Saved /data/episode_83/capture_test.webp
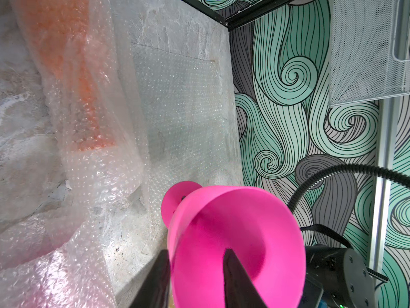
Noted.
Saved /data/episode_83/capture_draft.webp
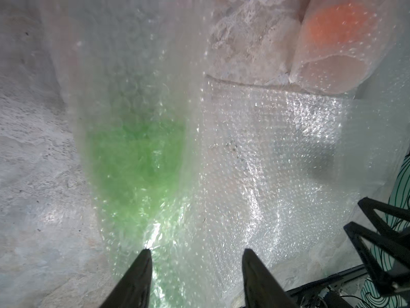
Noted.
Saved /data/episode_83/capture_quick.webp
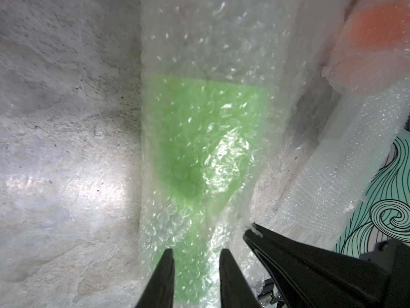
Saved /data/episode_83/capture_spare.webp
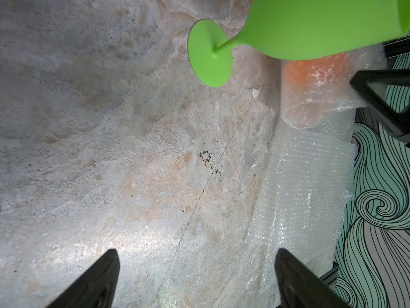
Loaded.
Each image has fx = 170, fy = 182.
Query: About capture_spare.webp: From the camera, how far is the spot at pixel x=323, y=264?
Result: 21.8 in
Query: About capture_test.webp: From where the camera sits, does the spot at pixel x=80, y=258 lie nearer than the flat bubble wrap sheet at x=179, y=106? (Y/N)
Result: Y
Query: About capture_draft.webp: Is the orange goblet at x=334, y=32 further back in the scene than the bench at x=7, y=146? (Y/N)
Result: Y
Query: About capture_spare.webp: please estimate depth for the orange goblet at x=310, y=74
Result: 9.8 in
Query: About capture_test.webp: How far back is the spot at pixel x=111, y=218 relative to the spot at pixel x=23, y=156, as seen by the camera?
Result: 3.2 in
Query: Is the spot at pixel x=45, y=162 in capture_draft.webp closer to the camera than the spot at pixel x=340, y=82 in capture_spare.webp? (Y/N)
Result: Y
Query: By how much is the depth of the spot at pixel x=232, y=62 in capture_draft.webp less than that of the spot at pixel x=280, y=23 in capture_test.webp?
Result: 13.9 in
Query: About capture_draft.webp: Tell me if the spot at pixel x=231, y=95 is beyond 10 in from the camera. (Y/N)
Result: N
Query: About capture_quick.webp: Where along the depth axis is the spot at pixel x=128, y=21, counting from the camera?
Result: 4.8 in
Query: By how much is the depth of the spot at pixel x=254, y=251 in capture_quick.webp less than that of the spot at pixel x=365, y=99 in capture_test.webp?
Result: 11.8 in
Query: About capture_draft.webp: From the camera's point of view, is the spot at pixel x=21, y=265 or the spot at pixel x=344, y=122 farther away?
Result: The spot at pixel x=344, y=122
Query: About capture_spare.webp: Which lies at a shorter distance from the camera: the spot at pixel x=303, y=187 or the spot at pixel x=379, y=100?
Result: The spot at pixel x=379, y=100
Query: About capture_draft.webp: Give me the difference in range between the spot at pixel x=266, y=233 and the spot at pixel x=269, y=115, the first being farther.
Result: 2.3 in
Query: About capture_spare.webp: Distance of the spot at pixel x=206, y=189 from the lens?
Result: 9.3 in
